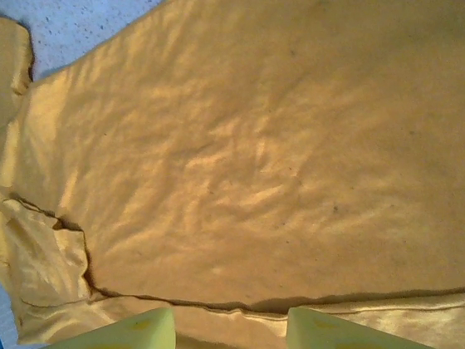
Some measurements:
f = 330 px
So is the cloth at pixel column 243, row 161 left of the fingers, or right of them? Right.
